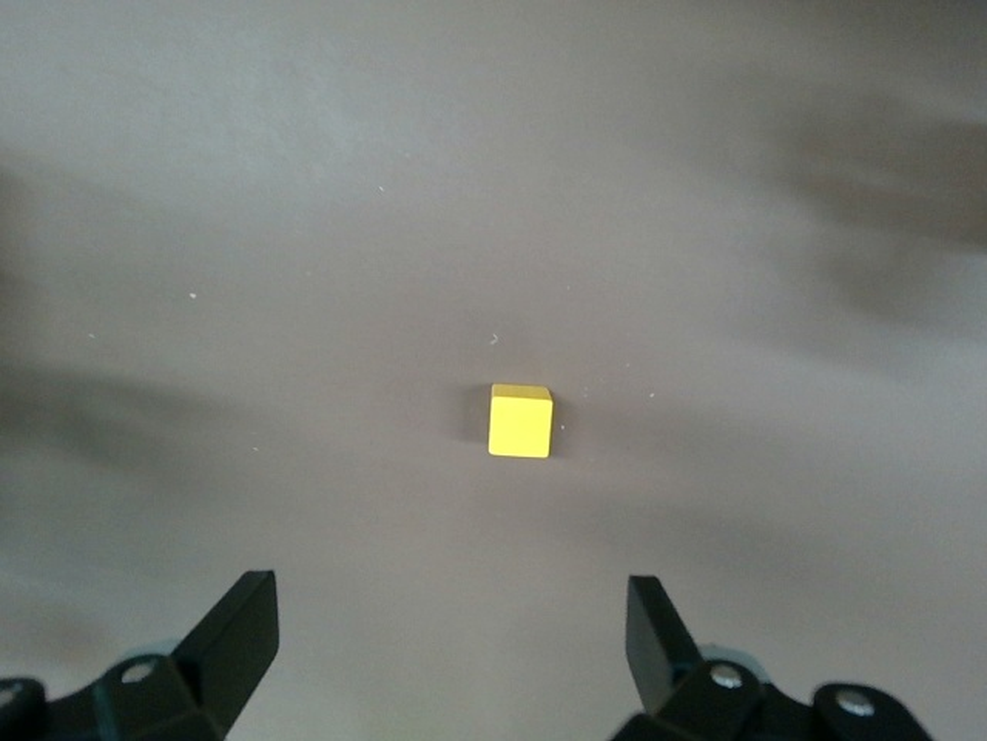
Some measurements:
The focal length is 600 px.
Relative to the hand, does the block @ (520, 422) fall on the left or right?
right

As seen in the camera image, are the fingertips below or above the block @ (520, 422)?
below

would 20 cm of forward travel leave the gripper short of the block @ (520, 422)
yes

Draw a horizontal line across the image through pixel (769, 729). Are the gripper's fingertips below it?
no

